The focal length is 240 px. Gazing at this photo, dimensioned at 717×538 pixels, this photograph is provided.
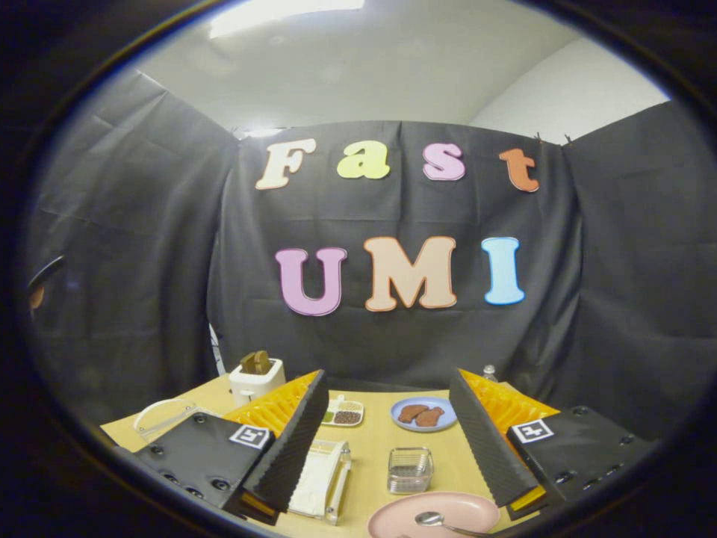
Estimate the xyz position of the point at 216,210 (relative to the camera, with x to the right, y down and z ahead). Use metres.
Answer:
(-0.755, -0.356, 1.105)

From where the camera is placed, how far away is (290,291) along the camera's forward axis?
3.248 ft

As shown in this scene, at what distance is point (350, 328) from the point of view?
93.7 centimetres

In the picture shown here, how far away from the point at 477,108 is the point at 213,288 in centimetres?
342.2

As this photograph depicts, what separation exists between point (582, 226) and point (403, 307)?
0.999 m

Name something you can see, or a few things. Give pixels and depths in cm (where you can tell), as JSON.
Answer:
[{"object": "small clear basket", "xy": [409, 469]}, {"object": "metal spoon", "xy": [439, 520]}, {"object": "blue plate", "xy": [423, 414], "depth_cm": 57.4}, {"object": "clear container", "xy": [163, 417]}, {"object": "white toaster", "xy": [256, 378], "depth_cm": 55.7}, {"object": "white dish rack", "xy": [320, 478]}]

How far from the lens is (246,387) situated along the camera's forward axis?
1.728 ft

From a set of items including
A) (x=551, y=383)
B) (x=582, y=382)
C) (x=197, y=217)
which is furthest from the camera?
(x=197, y=217)

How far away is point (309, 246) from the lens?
3.306 ft

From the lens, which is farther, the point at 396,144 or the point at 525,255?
the point at 396,144

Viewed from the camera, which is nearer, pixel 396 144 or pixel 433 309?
pixel 433 309

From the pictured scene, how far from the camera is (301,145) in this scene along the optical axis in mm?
1114

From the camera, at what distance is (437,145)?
1010 mm

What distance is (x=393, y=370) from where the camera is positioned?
893mm

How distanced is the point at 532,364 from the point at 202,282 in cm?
157.0

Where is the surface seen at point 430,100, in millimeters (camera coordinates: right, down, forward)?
(753, -2308, 2130)

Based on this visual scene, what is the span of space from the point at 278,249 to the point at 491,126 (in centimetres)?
256.3

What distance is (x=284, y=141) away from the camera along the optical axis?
1137mm
